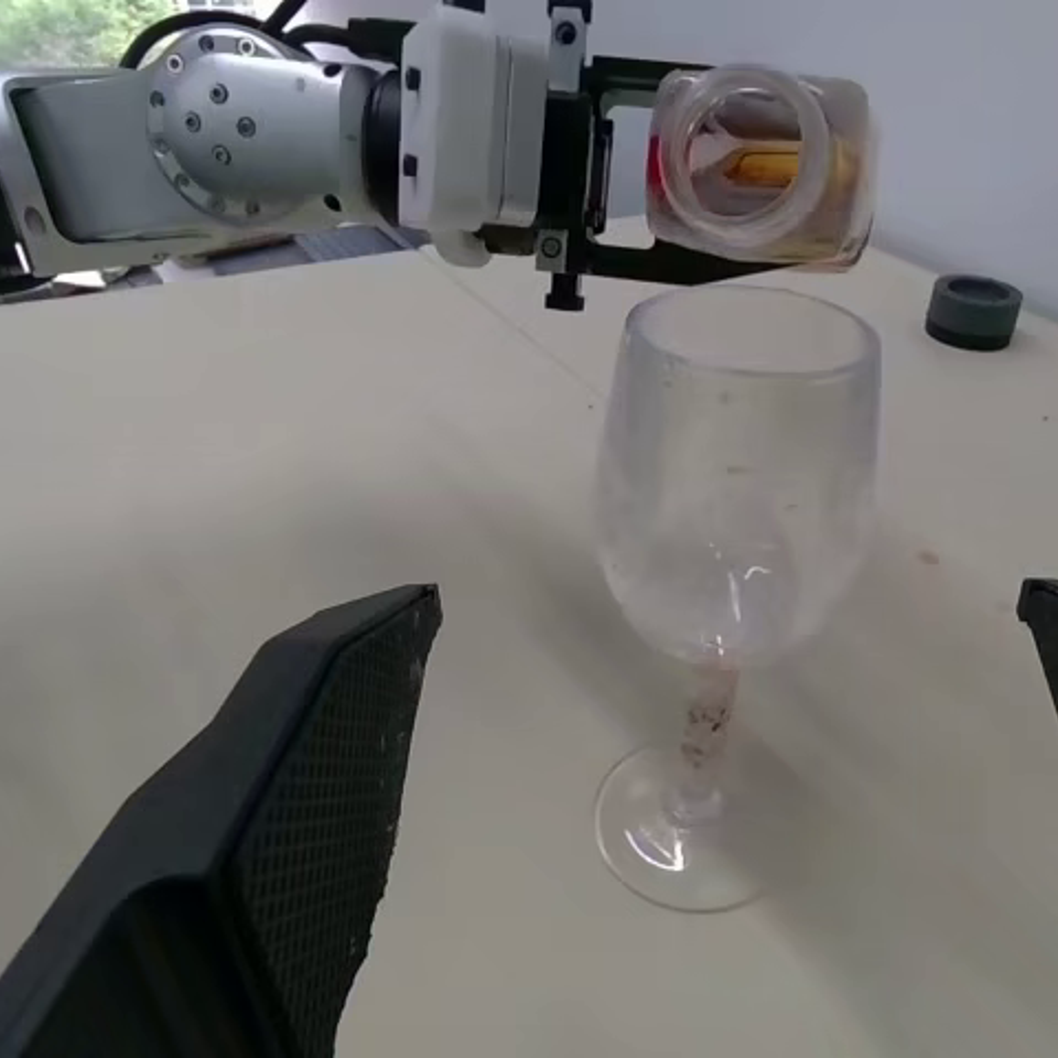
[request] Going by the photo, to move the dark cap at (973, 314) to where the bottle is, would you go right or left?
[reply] left
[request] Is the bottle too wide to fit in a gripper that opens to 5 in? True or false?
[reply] False
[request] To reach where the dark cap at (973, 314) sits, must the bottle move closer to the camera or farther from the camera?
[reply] farther
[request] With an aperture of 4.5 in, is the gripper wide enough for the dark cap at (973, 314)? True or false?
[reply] True
